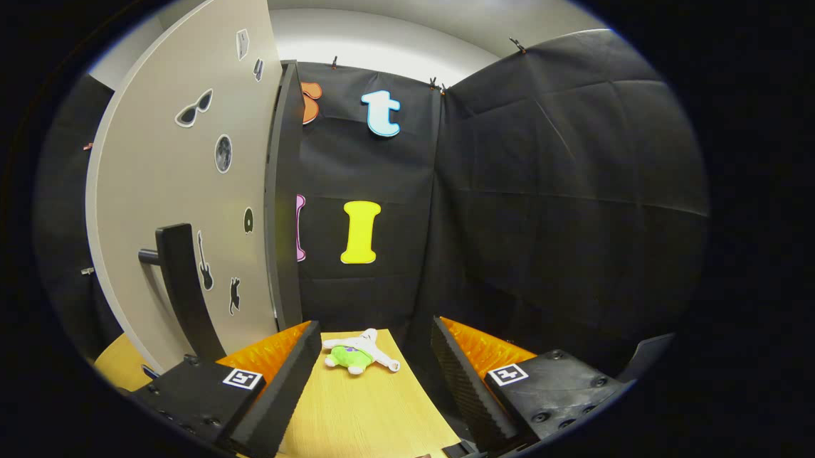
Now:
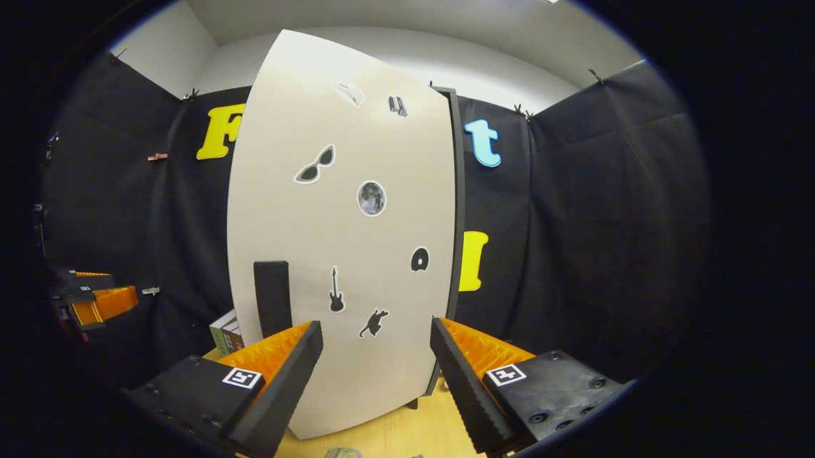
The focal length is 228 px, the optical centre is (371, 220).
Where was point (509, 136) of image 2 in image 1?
[416, 107]
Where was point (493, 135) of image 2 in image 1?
[394, 106]
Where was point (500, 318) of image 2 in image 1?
[406, 300]
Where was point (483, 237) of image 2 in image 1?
[375, 208]
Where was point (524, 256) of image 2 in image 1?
[428, 229]
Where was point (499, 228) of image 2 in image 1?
[396, 200]
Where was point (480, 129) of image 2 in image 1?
[380, 99]
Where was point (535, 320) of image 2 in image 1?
[442, 296]
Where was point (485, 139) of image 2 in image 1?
[383, 109]
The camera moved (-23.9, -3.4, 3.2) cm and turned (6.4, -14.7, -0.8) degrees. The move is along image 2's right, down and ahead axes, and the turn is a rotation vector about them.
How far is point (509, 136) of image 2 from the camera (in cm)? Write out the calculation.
In image 1: (416, 107)
Lens distortion: too large to triangulate
Depth by eye ≈ 101.1 cm
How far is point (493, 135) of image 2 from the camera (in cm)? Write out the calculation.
In image 1: (394, 106)
Lens distortion: too large to triangulate
Depth by eye ≈ 98.5 cm
